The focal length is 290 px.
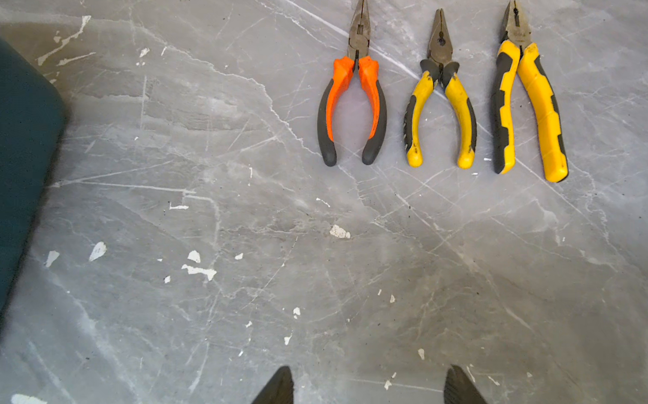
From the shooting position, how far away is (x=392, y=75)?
263mm

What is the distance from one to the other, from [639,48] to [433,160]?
24.6 cm

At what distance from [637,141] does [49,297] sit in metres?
0.46

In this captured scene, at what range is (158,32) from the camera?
0.985ft

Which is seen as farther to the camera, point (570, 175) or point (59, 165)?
point (59, 165)

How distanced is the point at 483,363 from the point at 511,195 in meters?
0.12

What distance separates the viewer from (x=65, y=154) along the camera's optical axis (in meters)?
0.26

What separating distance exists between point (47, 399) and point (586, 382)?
0.34 meters

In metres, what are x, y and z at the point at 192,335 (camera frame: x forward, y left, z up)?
(0.198, 0.084, -0.082)

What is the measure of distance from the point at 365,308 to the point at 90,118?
10.34 inches

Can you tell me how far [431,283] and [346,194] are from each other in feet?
0.29

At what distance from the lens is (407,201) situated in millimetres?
218

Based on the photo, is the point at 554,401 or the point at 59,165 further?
the point at 59,165

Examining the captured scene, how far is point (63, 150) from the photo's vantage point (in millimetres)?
258

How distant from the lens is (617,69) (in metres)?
0.24

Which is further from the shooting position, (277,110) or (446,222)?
(277,110)

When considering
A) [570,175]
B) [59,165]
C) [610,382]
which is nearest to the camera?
[610,382]

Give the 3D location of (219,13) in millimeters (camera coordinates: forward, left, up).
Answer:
(307, 97, 169)

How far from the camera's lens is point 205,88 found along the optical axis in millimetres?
273

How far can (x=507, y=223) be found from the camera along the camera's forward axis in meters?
0.20

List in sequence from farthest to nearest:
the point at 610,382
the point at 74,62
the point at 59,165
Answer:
1. the point at 74,62
2. the point at 59,165
3. the point at 610,382

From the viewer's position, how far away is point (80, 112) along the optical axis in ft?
0.89

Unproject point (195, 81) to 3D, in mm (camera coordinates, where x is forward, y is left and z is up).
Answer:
(276, 109, 97)
